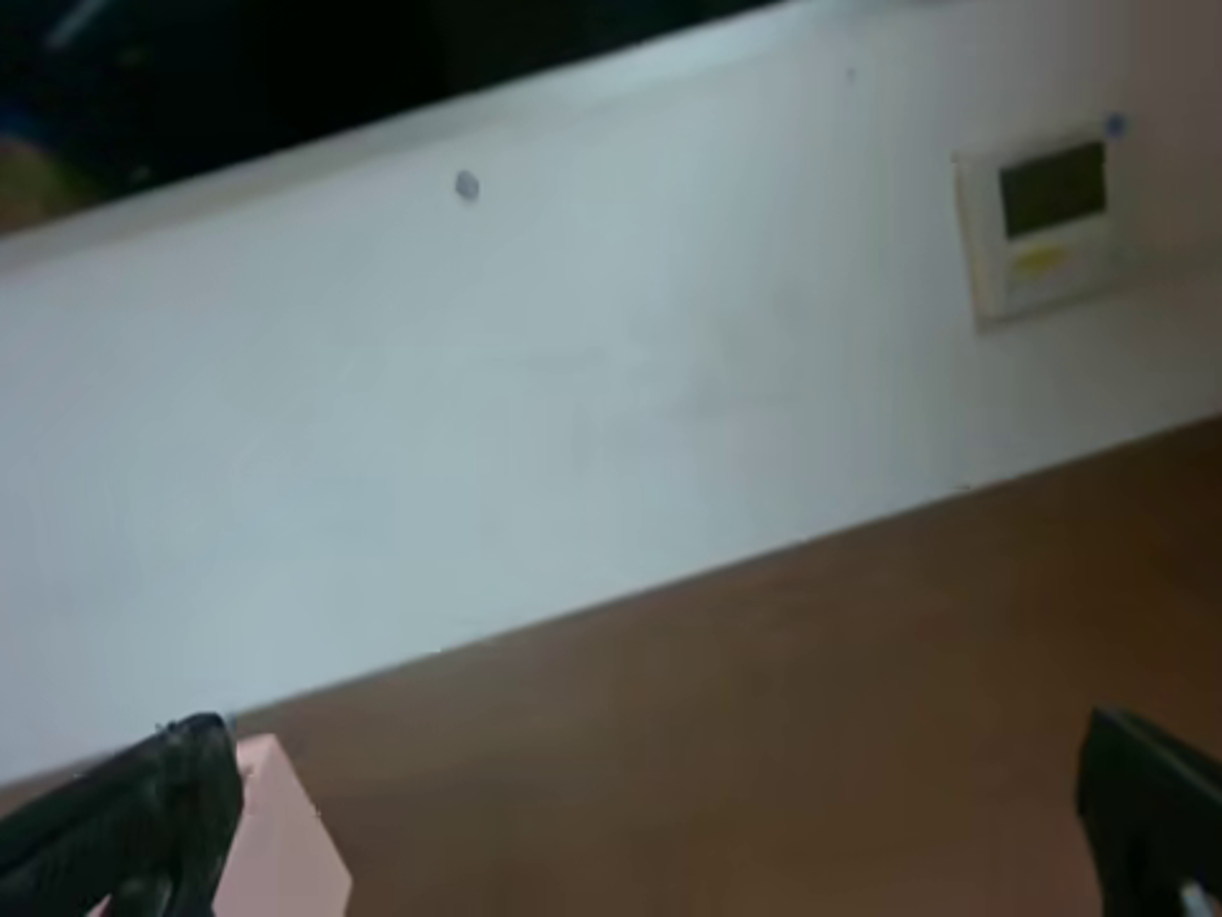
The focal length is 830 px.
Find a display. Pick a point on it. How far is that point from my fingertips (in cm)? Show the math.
Where the fingertips would meet: at (635, 759), depth ≈ 9.5 cm
Display: at (1060, 217), depth ≈ 60.2 cm
Ahead = object depth − fingertip depth = 60.2 − 9.5 = 50.7 cm
Right of the fingertips ≈ 31.1 cm
Down from the fingertips ≈ -20.9 cm
Total distance = √(ahead² + right² + down²) = √(50.7² + 31.1² + (-20.9)²) = 63.0 cm
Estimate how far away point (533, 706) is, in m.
0.553
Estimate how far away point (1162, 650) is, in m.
0.445
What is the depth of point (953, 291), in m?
0.624
